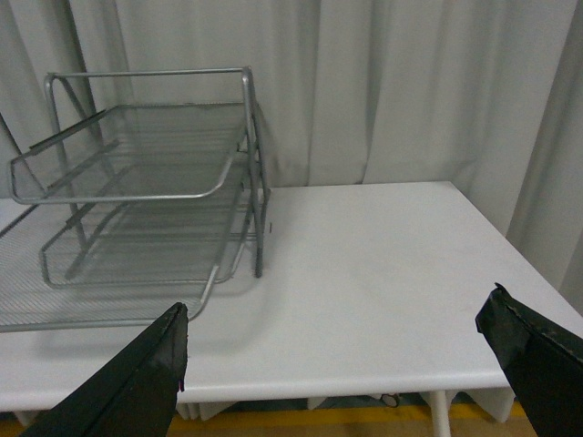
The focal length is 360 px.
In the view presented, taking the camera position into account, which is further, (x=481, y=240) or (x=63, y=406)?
(x=481, y=240)

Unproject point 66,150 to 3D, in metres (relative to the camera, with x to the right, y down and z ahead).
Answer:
(-0.349, -0.112, 0.558)

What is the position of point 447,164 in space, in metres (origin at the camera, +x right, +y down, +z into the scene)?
(0.315, -0.118, 0.730)

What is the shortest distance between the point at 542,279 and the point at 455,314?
0.162m

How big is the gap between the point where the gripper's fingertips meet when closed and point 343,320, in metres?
0.362

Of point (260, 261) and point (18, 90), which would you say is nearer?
point (260, 261)

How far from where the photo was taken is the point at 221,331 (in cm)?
43.4

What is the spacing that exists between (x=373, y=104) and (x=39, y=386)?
642 millimetres

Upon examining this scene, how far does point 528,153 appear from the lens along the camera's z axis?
658 millimetres

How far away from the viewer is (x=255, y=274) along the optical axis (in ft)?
1.708

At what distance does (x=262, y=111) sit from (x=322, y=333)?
0.417m

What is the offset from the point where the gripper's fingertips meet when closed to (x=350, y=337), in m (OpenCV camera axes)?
(0.060, 0.110, 0.320)

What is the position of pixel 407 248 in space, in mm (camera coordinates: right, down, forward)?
(183, 40, 572)

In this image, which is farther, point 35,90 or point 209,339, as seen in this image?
point 35,90

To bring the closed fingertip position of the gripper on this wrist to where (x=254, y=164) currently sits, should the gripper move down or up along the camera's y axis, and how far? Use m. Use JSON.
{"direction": "up", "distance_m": 0.103}

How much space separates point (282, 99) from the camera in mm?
650

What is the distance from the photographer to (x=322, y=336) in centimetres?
42.3

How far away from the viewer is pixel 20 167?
439mm

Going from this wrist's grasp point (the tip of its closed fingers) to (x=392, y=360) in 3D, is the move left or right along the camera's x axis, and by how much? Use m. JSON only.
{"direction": "right", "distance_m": 0.101}

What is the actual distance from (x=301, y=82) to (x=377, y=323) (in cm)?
43.2

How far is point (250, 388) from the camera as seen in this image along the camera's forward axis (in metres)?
0.369

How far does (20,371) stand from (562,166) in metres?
0.884

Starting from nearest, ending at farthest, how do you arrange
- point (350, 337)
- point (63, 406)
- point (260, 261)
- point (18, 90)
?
point (63, 406)
point (350, 337)
point (260, 261)
point (18, 90)

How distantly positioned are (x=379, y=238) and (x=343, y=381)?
27.6 cm

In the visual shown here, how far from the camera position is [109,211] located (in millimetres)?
671

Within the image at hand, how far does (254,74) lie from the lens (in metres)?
0.626

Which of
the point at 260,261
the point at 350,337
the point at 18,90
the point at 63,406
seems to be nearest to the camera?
the point at 63,406
